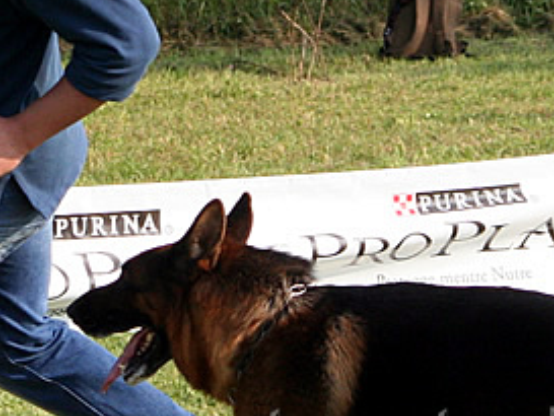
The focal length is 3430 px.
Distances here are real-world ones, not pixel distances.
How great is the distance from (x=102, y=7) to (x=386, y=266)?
4.07 metres

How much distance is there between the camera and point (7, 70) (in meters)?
7.79

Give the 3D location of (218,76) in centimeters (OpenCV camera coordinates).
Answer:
(-46, -104, 2703)

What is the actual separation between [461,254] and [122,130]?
11995 mm

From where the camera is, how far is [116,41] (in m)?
7.34

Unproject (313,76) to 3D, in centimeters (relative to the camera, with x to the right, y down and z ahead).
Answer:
(29, -104, 2704)

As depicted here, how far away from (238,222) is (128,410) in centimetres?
69

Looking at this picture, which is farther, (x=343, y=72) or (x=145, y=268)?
(x=343, y=72)

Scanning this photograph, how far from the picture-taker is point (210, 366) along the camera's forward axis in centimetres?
832

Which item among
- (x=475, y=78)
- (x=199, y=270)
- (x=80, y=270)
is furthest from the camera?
(x=475, y=78)

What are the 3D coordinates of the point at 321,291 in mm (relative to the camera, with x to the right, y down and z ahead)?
(109, 202, 8336)

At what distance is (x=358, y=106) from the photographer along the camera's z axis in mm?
24556

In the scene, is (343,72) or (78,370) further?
(343,72)

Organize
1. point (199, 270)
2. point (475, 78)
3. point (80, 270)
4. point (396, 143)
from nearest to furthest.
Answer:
point (199, 270) < point (80, 270) < point (396, 143) < point (475, 78)

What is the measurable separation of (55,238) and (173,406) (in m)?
1.84

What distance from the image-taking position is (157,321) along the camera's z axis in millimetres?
8441

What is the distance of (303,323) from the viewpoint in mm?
8134

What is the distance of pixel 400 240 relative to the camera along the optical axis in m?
11.2

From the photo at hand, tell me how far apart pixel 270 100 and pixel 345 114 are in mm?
1169

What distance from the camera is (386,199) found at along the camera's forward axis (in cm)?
1122

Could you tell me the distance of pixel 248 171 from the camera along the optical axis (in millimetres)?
20579

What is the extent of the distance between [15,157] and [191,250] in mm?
840

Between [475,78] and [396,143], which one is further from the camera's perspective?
[475,78]
